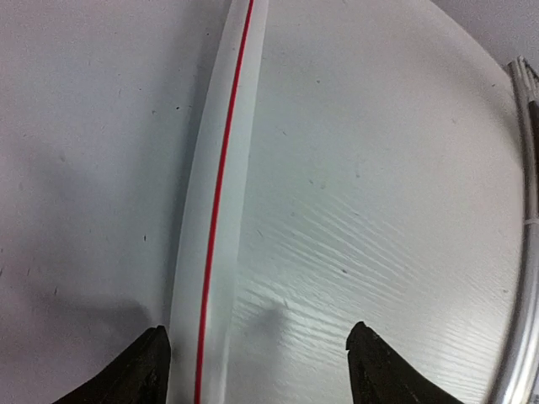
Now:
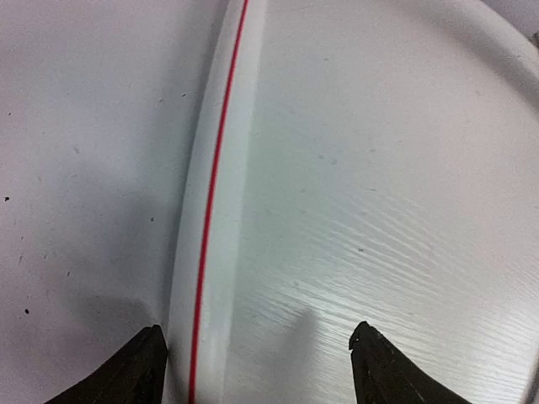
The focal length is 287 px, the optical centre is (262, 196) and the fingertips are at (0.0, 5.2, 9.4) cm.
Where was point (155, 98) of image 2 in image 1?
[147, 109]
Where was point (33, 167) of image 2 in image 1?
[13, 175]
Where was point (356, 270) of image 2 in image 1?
[339, 290]
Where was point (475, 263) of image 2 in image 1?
[444, 282]
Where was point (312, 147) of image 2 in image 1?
[303, 172]
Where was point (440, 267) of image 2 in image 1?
[413, 286]
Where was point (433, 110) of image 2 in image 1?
[414, 138]
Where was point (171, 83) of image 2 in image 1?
[164, 94]
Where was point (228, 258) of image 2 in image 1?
[228, 275]
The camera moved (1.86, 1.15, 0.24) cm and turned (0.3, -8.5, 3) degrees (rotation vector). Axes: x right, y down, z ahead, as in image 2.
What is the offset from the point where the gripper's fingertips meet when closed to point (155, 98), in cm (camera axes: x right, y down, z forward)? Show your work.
Match in image 1: (147, 109)
Lens distortion: noticeable, but triangulation still works here
With the camera's turn undone = (147, 109) rotated by (-0.3, 8.5, -3) degrees = (190, 119)
Shift in x = 190 - 155 = 35 px
Pixels from centre = 190 - 262 = -72 px
Depth = (focal length * move right - pixels from centre * move ahead) / shift = (287 * 1.86 - (-72) * 0.24) / 35 = (533.82 - (-17.28)) / 35 = 551.1 / 35 = 15.7 cm
Right of the camera: about -6.4 cm
Down from the camera: about -5.9 cm
Offset = (right, down, depth) - fingertips = (-6.4, -5.9, 15.7) - (0.0, 5.2, 9.4) = (-6.4, -11.1, 6.3) cm
Between the fingers? no
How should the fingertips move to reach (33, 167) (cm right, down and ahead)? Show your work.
Match in image 1: (13, 175)
Lens distortion: noticeable, but triangulation still works here
With the camera's turn undone = (13, 175) rotated by (-0.3, 8.5, -3) degrees = (79, 189)
Shift in x = 79 - 33 = 46 px
Pixels from centre = 79 - 262 = -183 px
Depth = (focal length * move right - pixels from centre * move ahead) / shift = (287 * 1.86 - (-183) * 0.24) / 46 = (533.82 - (-43.92)) / 46 = 577.74 / 46 = 12.6 cm
Right of the camera: about -13.0 cm
Down from the camera: about -1.6 cm
Offset = (right, down, depth) - fingertips = (-13.0, -1.6, 12.6) - (0.0, 5.2, 9.4) = (-13.0, -6.8, 3.2) cm
Between the fingers? no
